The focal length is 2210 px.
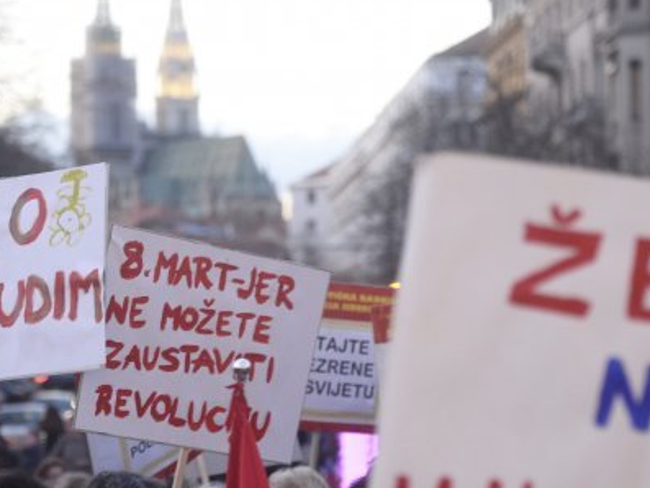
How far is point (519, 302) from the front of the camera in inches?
136

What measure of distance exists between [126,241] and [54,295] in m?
1.54

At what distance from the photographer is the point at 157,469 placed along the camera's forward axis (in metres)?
10.1

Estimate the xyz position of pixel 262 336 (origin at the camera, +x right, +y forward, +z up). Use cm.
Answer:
(-23, 810, -34)

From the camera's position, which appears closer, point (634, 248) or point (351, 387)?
point (634, 248)

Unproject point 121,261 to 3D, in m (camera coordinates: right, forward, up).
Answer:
(-0.75, 8.13, -0.06)

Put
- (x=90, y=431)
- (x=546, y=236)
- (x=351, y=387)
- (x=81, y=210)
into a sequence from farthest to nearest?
1. (x=351, y=387)
2. (x=90, y=431)
3. (x=81, y=210)
4. (x=546, y=236)

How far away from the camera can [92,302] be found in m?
6.57

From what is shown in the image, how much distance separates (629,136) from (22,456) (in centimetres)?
3582

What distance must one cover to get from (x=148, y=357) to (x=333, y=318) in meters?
3.08

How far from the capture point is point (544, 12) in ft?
253

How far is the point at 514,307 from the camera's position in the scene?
11.3ft

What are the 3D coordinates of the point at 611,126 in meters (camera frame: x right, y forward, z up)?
(7.58, 58.44, 3.09)

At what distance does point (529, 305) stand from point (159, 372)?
4.64m

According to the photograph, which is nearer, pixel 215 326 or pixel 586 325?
pixel 586 325

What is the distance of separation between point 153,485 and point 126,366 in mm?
1761

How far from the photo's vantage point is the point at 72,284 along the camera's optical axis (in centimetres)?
661

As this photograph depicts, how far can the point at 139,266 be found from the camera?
26.7ft

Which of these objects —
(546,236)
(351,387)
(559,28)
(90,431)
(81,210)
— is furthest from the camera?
(559,28)

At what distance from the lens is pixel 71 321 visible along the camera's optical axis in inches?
259

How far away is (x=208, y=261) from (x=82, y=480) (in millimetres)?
1791

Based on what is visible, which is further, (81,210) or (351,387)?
(351,387)

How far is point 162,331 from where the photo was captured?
8.09 meters
